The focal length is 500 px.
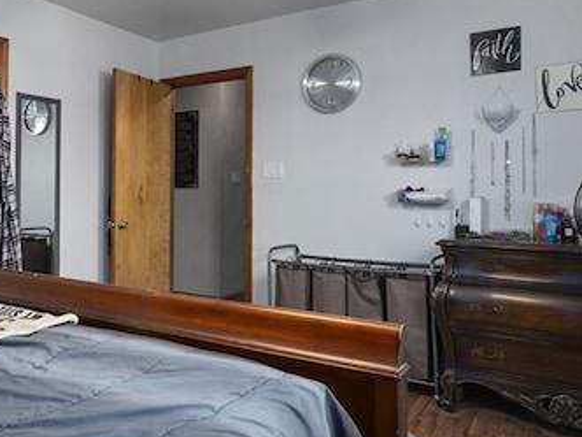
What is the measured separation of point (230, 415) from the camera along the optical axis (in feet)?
2.90

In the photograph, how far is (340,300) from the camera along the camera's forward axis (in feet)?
10.4

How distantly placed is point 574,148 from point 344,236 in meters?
1.36

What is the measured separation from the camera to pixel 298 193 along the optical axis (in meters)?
3.66

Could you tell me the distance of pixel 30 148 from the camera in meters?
3.07

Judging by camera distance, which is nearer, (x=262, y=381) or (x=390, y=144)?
(x=262, y=381)

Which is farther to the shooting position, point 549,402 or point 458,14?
point 458,14

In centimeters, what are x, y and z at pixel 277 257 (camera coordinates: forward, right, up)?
(374, -12, -27)

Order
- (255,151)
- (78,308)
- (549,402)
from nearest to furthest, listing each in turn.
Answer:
(78,308) → (549,402) → (255,151)

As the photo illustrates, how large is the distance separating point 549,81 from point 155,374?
280cm

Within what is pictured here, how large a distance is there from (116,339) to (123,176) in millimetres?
2549

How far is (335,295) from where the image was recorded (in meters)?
3.19

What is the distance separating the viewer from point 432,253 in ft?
10.8

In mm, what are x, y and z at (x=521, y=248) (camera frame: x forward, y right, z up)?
(2622, 1050, -127)

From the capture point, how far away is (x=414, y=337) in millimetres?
3023

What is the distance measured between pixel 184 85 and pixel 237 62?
21.9 inches

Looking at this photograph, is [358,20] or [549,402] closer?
[549,402]

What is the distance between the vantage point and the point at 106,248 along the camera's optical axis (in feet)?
11.9

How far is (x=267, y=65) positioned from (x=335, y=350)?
293 centimetres

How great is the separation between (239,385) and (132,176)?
2981 mm

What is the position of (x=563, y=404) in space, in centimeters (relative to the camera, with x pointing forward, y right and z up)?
(257, 118, -82)

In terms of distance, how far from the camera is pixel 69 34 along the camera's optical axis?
3275mm

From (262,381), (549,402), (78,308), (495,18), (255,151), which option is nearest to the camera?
(262,381)
